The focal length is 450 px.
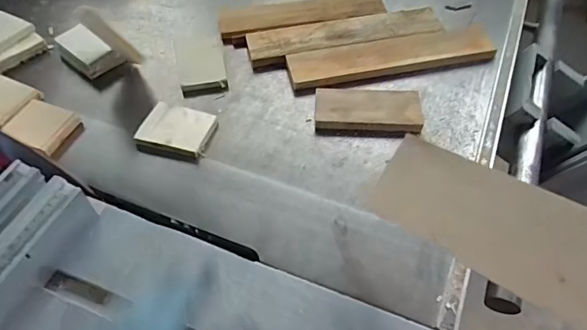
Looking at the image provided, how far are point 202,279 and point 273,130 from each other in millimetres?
214

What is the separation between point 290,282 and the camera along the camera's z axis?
456 mm

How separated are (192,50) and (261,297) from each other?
37.1 cm

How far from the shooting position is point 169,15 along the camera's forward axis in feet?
2.363

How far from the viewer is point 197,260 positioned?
18.69 inches

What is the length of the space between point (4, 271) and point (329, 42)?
0.478 meters

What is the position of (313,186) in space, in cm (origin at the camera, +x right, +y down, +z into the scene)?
(2.4, 2.6, 52.9)

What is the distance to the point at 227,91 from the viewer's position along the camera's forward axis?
0.629 meters

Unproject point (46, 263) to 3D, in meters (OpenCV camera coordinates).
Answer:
(-0.254, 0.102, 0.473)

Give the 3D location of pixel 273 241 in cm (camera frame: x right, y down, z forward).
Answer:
(-2.1, 8.4, 49.0)

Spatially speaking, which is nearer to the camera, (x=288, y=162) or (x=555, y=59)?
(x=288, y=162)

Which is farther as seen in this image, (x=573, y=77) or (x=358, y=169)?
(x=573, y=77)

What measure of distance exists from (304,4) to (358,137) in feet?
0.839

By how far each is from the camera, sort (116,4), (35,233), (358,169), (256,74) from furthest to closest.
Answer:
(116,4) → (256,74) → (358,169) → (35,233)

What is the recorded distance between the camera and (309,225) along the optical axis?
50.2 centimetres

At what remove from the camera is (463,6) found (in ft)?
2.305

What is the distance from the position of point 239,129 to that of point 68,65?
10.91 inches

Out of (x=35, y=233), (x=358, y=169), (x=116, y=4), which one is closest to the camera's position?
(x=35, y=233)

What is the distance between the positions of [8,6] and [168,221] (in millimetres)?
497

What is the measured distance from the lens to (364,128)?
0.572m

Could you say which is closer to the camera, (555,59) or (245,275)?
(245,275)

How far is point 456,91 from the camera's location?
606mm

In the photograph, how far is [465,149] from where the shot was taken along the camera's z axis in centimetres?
55.0
